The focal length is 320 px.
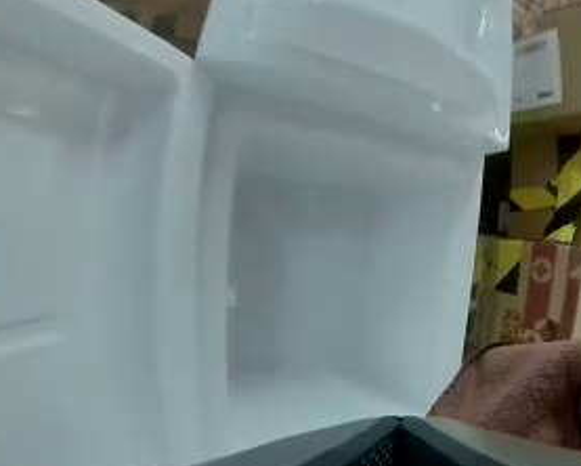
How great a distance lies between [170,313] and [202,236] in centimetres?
6.4

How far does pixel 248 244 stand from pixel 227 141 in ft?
0.606

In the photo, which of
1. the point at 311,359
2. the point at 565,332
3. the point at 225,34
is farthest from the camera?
the point at 311,359

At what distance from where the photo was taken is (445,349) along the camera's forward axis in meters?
0.304

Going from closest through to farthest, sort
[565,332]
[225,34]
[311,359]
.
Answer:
[225,34], [565,332], [311,359]

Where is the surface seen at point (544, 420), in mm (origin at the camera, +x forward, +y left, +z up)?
(96, -107, -87)

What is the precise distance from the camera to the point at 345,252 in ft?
1.478

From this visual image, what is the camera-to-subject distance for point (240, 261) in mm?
415

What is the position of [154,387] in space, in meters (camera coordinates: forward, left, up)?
(0.210, 0.098, -0.100)

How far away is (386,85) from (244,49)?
10.5 cm

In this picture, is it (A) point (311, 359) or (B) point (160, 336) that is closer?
(B) point (160, 336)

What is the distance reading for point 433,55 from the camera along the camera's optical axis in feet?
0.712

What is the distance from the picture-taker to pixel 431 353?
31.2 centimetres

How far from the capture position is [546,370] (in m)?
0.101

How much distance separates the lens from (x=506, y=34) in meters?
0.258

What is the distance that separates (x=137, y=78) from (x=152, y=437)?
23.5cm

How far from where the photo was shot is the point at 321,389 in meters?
0.396

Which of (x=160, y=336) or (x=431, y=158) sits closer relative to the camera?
(x=160, y=336)

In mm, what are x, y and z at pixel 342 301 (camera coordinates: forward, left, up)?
(452, -73, -99)

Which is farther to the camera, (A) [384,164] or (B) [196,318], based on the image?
(A) [384,164]

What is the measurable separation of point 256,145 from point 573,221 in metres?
0.523

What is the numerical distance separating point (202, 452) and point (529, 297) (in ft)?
1.408

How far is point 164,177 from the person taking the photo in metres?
0.208
